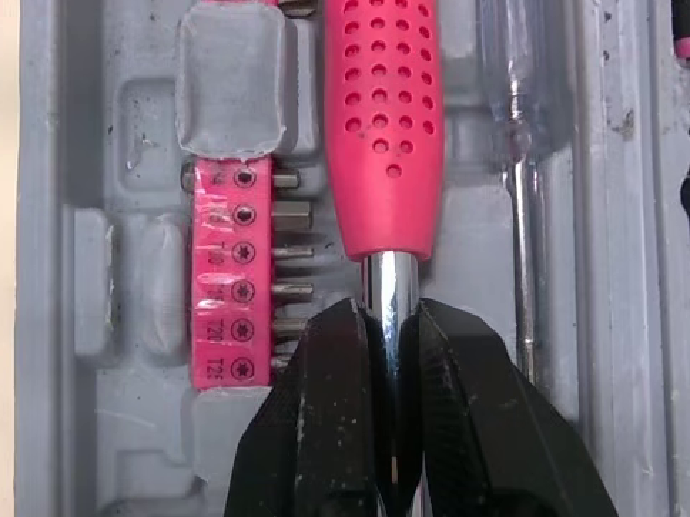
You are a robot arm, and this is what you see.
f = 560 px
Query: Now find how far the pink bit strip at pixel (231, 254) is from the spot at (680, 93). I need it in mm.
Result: 98 mm or so.
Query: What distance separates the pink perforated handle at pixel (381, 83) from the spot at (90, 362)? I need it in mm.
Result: approx 82 mm
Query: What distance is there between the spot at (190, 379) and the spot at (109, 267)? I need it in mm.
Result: roughly 29 mm
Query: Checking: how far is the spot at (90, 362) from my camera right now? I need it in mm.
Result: It's about 117 mm away.
